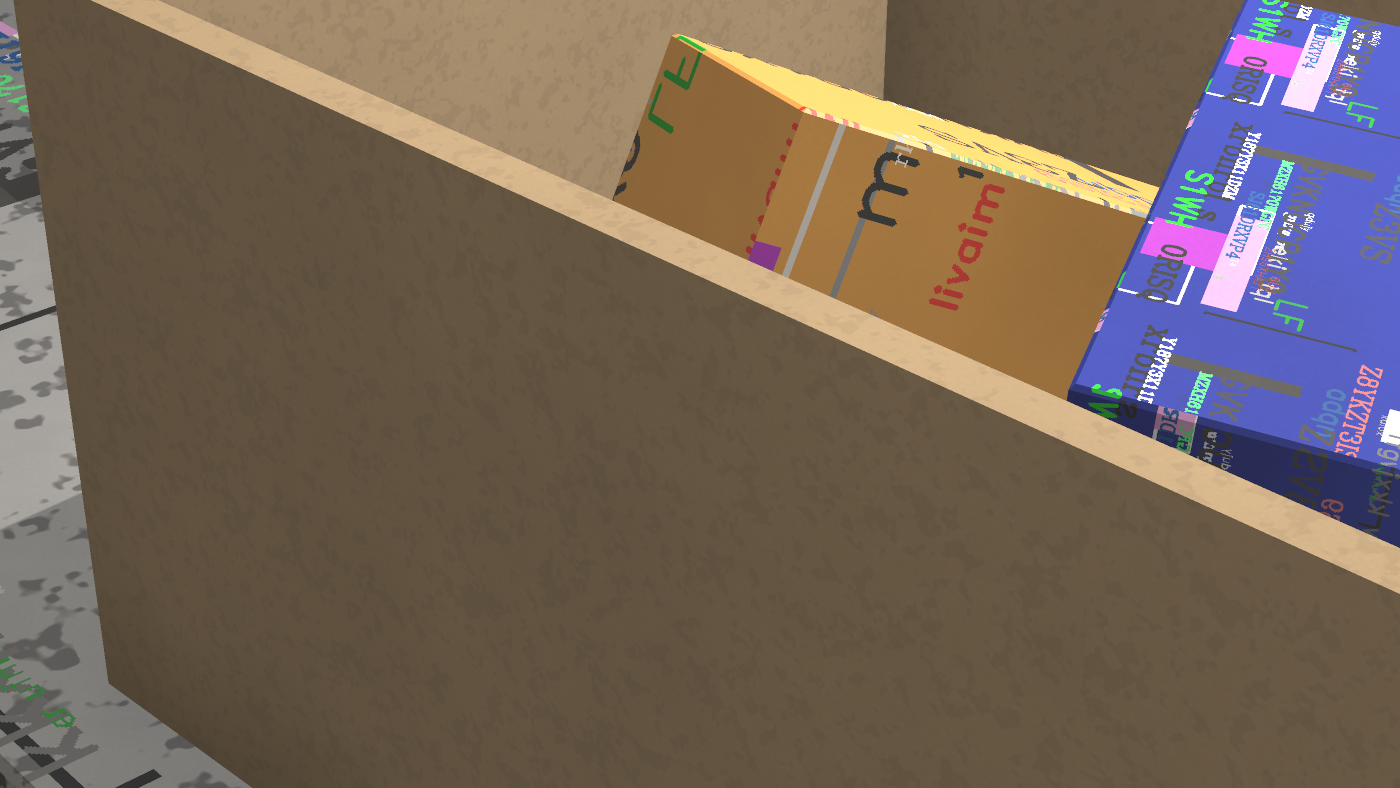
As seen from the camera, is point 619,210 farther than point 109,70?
No

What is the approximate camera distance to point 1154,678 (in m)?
0.342

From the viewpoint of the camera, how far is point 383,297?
1.444 feet

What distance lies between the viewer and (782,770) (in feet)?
1.340

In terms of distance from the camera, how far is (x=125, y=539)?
54.3 centimetres

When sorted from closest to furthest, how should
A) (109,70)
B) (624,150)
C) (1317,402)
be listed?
(1317,402)
(109,70)
(624,150)

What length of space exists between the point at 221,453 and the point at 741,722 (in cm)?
14.0

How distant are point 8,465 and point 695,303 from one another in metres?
0.326

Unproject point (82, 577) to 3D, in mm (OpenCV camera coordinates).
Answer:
(-147, 44, 611)

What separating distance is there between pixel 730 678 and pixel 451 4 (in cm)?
21.2

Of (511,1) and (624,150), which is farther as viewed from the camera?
(624,150)

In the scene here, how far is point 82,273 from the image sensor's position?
1.686 ft

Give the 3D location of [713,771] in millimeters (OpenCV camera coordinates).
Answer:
(2, 62, 422)

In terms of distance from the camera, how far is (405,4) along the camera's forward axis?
21.86 inches

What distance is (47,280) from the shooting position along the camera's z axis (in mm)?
743

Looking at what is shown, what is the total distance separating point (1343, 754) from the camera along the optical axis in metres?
0.324

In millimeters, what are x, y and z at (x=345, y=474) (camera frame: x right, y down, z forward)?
(-65, 15, 470)

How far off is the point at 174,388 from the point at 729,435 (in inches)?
6.26

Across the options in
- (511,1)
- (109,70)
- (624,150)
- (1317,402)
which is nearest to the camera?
(1317,402)

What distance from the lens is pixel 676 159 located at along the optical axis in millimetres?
504

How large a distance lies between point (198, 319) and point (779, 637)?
150mm

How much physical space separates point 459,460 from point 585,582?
33 mm

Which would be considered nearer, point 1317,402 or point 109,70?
point 1317,402
